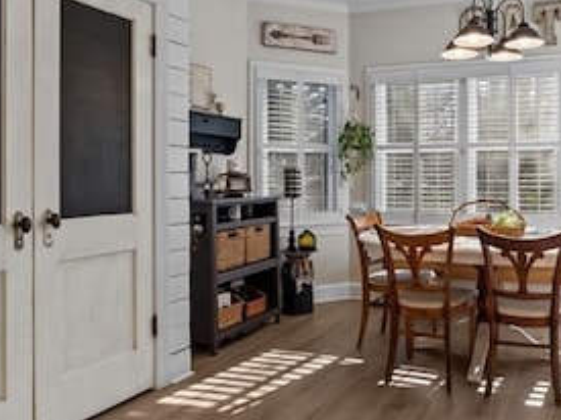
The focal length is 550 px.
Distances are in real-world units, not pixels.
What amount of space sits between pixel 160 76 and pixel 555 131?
3211 millimetres

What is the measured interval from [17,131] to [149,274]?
105 cm

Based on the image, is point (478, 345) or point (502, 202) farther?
point (502, 202)

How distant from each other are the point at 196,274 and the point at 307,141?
6.05ft

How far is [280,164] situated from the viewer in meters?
5.31

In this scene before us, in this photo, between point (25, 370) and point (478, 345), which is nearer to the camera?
point (25, 370)

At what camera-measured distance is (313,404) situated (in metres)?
3.05

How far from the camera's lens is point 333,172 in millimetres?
5397

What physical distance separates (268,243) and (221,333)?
822 millimetres

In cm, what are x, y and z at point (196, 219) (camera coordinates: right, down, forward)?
(-52, 5, 405)

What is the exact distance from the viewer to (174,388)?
3.43 metres

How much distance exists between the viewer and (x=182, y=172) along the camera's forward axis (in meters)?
3.50

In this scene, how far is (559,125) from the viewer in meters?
4.34

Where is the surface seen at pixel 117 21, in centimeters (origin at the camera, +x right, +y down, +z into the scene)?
(-81, -99, 308)

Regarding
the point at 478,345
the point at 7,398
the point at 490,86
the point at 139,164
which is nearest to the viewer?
the point at 7,398

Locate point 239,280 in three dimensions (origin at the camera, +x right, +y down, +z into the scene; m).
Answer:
(-0.26, 0.53, 4.50)

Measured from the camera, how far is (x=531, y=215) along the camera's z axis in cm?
456

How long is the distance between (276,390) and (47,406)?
110 cm

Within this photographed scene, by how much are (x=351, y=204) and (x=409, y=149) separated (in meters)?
0.79

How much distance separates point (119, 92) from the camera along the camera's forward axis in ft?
10.2

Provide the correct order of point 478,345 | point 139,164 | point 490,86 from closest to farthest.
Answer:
1. point 139,164
2. point 478,345
3. point 490,86

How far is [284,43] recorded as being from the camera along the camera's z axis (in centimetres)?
520

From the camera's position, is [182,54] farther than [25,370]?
Yes
